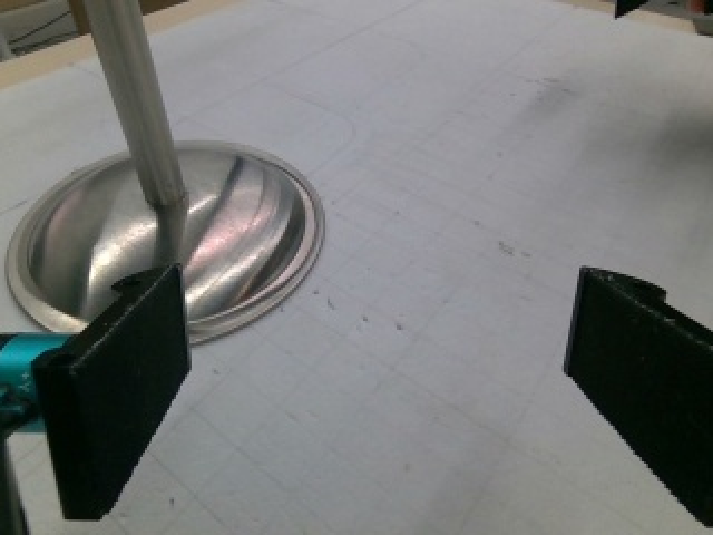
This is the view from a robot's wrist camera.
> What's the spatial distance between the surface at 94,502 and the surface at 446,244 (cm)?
19.6
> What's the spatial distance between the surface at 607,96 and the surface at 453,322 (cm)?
25.4
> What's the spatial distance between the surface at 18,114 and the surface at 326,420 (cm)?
28.8
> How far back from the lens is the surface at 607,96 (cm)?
35.9
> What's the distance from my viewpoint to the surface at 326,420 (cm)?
17.2
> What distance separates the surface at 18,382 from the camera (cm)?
6.9
